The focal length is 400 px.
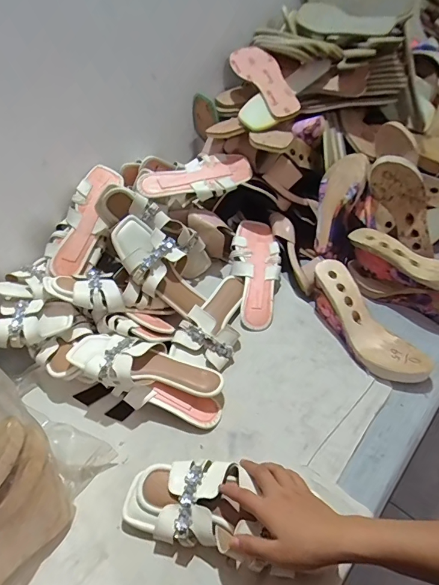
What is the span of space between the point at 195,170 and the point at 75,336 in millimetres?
378

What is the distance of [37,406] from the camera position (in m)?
0.634

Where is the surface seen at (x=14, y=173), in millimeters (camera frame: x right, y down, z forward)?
(-360, -210, 699)

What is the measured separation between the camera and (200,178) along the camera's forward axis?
76.8 centimetres

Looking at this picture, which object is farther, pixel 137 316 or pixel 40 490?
pixel 137 316

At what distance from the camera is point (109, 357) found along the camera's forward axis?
590 millimetres

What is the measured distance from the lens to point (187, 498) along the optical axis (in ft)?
1.557

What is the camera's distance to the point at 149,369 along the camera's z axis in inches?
24.24

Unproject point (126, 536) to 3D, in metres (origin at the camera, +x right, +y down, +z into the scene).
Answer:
(-0.114, 0.299, 0.487)

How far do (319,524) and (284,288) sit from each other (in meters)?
0.451

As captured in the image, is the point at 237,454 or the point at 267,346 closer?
the point at 237,454

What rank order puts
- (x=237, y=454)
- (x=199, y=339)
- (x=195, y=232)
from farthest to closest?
(x=195, y=232), (x=199, y=339), (x=237, y=454)

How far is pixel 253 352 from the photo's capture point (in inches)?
26.66

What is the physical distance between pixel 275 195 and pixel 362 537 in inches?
23.37

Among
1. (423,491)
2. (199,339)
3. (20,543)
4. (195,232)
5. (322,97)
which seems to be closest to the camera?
(20,543)

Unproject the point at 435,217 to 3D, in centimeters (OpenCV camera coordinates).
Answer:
(46.5, -16.2, 85.6)

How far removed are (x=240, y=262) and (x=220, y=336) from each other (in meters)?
0.175

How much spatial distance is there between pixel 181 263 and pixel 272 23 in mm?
640

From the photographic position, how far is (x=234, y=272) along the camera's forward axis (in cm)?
78.9

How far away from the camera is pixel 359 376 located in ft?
2.081

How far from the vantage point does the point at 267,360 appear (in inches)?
26.33

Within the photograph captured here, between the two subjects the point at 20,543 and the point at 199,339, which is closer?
the point at 20,543

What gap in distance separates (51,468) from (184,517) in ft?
0.552
